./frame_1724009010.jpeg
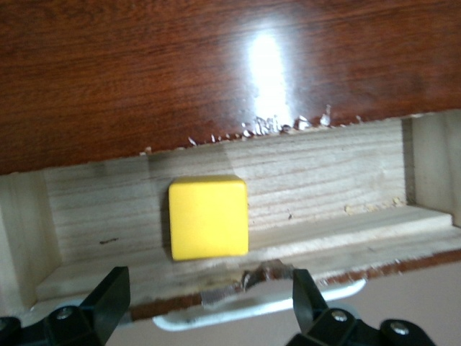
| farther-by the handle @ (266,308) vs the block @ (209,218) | 0.030 m |
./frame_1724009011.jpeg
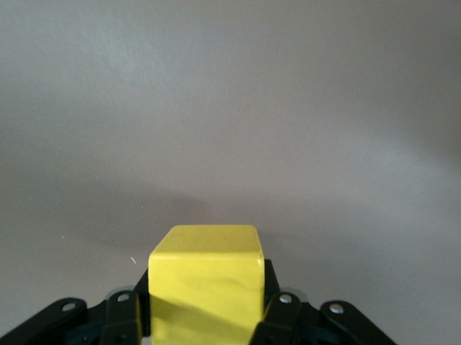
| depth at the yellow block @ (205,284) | 0.120 m |
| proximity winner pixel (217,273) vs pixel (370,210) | pixel (217,273) |
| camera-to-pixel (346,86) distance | 0.210 m |
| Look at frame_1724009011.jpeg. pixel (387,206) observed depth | 0.221 m |
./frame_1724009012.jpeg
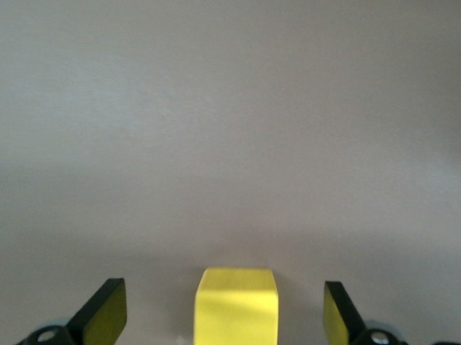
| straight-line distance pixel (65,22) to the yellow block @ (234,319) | 0.243 m |
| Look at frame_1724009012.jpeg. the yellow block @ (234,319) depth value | 0.195 m |
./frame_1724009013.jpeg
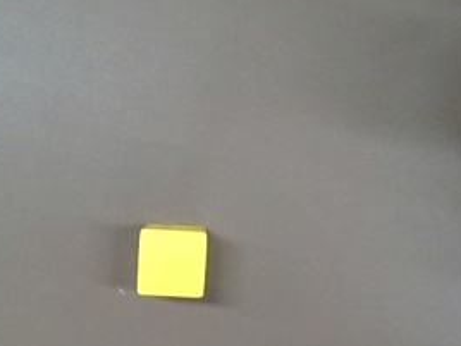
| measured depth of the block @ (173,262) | 0.466 m |
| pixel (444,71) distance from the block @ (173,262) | 0.262 m |
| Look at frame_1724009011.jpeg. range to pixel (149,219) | 0.224 m |
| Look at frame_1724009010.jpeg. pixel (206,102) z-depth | 0.132 m |
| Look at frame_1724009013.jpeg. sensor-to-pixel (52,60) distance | 0.532 m |
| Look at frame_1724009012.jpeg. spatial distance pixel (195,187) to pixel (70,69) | 0.129 m |
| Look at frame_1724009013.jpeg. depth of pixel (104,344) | 0.531 m |
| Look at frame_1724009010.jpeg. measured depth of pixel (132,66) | 0.127 m |
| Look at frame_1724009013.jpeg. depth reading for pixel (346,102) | 0.537 m |
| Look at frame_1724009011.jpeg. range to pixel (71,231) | 0.225 m |
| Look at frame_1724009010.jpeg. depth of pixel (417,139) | 0.232 m |
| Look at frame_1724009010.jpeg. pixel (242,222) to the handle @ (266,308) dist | 0.076 m |
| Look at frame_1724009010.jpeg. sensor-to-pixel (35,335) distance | 0.101 m |
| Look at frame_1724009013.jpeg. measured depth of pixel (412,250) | 0.536 m |
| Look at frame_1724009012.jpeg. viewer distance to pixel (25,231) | 0.261 m |
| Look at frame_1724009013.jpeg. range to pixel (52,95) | 0.532 m |
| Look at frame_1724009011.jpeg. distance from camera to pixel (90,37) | 0.206 m |
